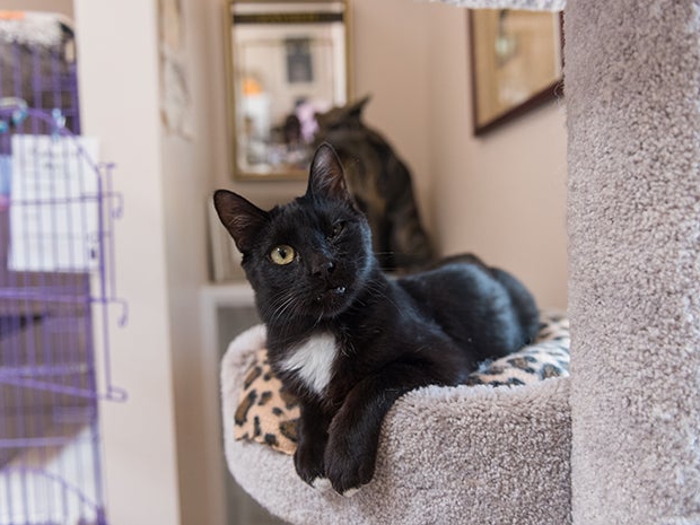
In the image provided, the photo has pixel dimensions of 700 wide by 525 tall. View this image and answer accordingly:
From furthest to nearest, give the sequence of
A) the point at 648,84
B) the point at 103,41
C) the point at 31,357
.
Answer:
1. the point at 31,357
2. the point at 103,41
3. the point at 648,84

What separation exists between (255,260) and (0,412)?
67.9 inches

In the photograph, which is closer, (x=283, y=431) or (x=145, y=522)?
(x=283, y=431)

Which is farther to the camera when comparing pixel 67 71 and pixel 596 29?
pixel 67 71

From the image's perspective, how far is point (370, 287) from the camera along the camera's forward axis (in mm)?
719

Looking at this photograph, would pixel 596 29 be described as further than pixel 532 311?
No

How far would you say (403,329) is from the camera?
70 cm

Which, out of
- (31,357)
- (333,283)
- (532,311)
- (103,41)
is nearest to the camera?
(333,283)

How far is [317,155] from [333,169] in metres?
0.04

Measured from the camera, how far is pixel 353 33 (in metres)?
2.01

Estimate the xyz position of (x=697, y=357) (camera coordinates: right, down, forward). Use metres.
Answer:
(0.29, 0.08, 0.46)

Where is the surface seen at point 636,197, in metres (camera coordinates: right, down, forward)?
(0.25, -0.06, 0.48)

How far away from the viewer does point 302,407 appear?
71 cm

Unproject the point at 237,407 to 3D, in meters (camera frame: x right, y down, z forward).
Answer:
(-0.17, 0.22, 0.84)

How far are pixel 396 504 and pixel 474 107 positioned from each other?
117 cm

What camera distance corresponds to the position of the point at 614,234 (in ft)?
1.63

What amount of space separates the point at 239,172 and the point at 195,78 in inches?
14.9

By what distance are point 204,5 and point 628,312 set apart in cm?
187

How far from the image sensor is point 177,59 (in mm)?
1470

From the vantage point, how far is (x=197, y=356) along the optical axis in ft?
5.21

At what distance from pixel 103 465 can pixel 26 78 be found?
100 cm

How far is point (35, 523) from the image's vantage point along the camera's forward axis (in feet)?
4.30

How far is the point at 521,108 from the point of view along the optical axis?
117cm
